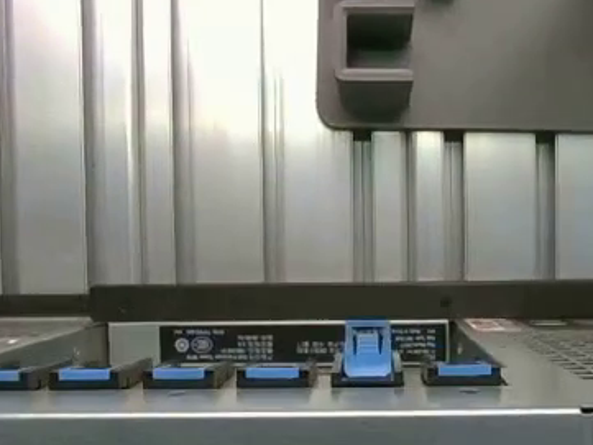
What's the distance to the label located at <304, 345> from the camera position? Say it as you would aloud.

two hundred sixty-six millimetres

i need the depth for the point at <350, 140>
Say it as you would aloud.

two hundred eighty-four millimetres

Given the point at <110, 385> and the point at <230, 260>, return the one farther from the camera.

the point at <230, 260>

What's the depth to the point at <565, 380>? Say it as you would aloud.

one hundred thirty-four millimetres

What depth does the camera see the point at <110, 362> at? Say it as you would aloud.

two hundred seventy-eight millimetres

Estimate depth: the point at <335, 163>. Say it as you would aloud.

two hundred eighty-four millimetres

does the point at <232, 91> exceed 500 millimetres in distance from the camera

no

